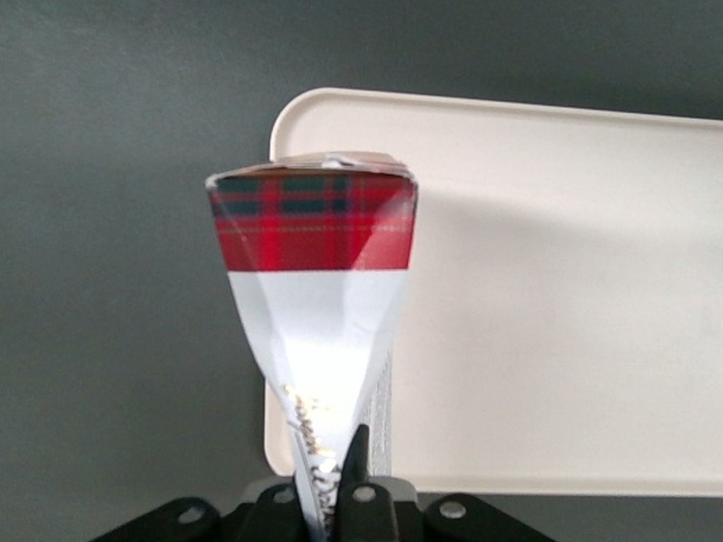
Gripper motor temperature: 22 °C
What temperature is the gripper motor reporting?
The gripper motor is reporting 22 °C.

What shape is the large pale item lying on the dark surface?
It looks like a rectangle with rounded corners.

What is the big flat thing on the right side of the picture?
A cream-white tray

Guess how far the spot at 414,119 is from the lens. [cm]
Approx. 32cm.

Figure out the depth difference between the cream-white tray at 592,311 and the closer red cookie box at 315,262
[cm]
Approx. 24cm.

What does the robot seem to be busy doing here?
Moving a held package at a tray

